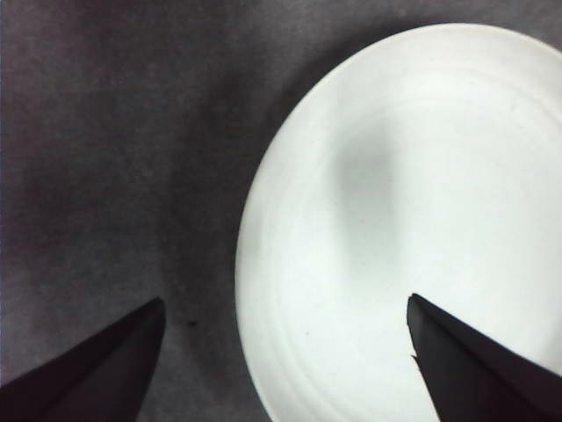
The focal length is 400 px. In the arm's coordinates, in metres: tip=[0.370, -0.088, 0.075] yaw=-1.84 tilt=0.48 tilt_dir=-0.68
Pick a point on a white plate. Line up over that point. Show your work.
White plate: at (410, 178)
Where the gripper would land: (271, 293)
Gap right in the picture ≈ 0.068 m
Gap up in the picture ≈ 0.050 m
Picture right, in the arm's axes = (cos(yaw), sin(yaw)) = (cos(-1.84), sin(-1.84)) = (-0.266, -0.964)
Picture up, in the arm's axes = (-sin(yaw), cos(yaw)) = (0.964, -0.266)
Move = gap right × picture right + gap up × picture up = 0.068 × (-0.266, -0.964) + 0.050 × (0.964, -0.266) = (0.030, -0.079) m
New position = tip + move = (0.370, -0.088) + (0.030, -0.079) = (0.400, -0.167) m
Length of the move = √(0.030² + (-0.079)²) = 0.085 m
Lined up already (within 0.02 m)? 0.085 ≥ 0.02, so no
